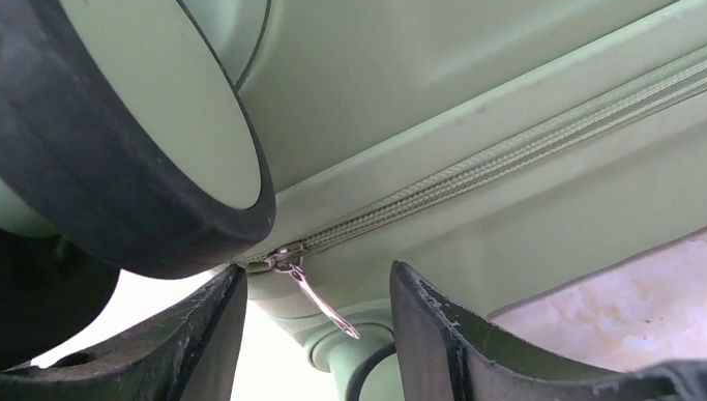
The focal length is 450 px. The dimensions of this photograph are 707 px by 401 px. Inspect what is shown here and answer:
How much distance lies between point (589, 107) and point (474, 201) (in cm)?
4.3

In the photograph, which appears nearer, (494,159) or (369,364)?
(494,159)

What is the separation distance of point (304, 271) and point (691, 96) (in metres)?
0.130

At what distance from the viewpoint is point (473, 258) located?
17.9cm

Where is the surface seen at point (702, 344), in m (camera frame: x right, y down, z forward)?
(0.144, 0.060, 0.190)

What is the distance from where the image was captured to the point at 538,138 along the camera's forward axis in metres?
0.134

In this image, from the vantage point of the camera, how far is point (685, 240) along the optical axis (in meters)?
0.220

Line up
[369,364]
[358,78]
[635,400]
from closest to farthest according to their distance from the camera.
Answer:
1. [635,400]
2. [358,78]
3. [369,364]

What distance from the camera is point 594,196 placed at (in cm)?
17.5

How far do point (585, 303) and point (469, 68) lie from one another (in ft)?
0.498

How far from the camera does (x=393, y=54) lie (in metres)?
0.112

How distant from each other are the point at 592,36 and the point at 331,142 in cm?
7.4

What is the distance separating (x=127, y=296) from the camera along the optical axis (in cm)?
34.3

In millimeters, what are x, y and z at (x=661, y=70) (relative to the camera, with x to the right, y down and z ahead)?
(87, -36, 130)

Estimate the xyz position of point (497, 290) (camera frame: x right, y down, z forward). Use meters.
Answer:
(0.065, 0.041, 0.205)

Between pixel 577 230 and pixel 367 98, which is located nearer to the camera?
pixel 367 98

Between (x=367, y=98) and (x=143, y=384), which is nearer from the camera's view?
(x=143, y=384)

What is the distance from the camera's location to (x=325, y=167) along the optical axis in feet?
0.418

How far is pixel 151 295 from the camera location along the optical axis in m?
0.333

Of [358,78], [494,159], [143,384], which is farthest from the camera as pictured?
[494,159]

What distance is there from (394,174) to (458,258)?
6.0 cm

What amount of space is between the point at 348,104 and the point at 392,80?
0.042 ft

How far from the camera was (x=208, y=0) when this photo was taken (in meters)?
0.101
